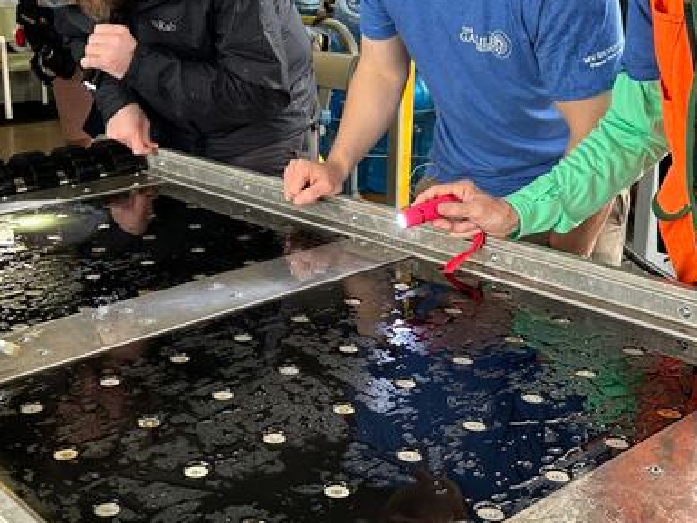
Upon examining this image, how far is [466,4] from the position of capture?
2.04 m

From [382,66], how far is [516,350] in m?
1.19

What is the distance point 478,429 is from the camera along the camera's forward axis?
1.09m

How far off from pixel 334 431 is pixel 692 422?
0.37 m

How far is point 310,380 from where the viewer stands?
1.20 m

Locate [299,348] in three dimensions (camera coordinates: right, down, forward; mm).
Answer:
(-64, 110, 1287)

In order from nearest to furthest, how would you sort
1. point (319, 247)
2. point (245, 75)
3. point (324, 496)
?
point (324, 496) → point (319, 247) → point (245, 75)

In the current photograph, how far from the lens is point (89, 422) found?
1.10 meters

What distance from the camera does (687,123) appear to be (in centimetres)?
157

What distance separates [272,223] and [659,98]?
2.26 ft

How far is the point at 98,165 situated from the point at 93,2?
1.42ft

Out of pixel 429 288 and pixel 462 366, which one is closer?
pixel 462 366

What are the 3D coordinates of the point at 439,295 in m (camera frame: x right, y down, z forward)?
(0.13, 0.05, 1.46)

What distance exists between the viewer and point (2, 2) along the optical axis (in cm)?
829

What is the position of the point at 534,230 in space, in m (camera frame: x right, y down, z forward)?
(0.30, -0.05, 1.65)

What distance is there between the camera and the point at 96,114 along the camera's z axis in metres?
2.71

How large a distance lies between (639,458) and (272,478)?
0.36 metres

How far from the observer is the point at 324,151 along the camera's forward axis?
478cm

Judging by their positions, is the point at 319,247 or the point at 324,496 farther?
the point at 319,247

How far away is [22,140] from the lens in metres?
7.17

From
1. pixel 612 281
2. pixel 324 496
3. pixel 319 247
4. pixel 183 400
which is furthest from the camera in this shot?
pixel 319 247

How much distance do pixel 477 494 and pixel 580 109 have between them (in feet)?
3.89
